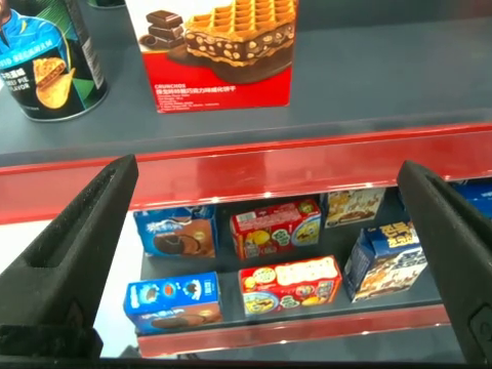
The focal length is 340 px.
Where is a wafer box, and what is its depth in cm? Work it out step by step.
Position in the image: (214, 42)
Edges: (142, 56), (292, 56)
Size in the image = 292 - 142 = 150 px
Actual size: about 9.4 cm
Depth = focal length * actual size / size in the image = 340 * 9.4 / 150 = 21.3 cm
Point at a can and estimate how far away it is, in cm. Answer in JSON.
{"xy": [30, 36], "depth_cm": 19.5}
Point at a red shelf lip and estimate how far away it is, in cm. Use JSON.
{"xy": [387, 321], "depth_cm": 54.9}
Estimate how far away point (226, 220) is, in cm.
59.5
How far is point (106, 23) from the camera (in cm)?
33.4
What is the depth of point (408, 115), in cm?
23.1
